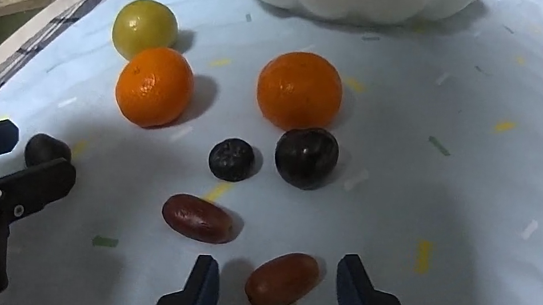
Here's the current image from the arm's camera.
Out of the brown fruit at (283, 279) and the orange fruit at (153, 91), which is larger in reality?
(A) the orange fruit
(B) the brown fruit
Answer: (A)
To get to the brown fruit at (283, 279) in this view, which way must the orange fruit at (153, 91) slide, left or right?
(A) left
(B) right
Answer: (B)
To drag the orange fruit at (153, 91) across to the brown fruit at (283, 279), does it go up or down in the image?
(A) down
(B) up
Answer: (A)
